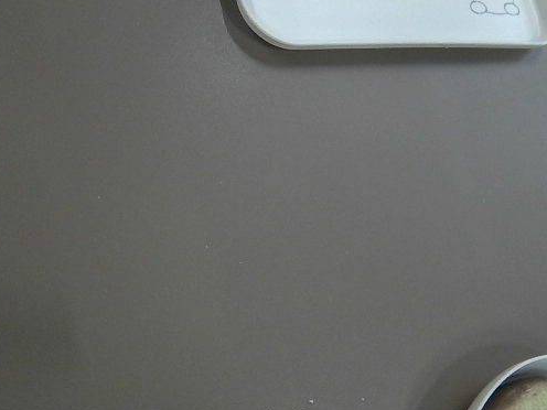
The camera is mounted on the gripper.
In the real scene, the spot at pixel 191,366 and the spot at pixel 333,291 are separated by 99mm, point to point.
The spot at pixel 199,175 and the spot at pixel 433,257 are 173mm apart.
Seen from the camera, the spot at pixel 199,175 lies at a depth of 300mm.
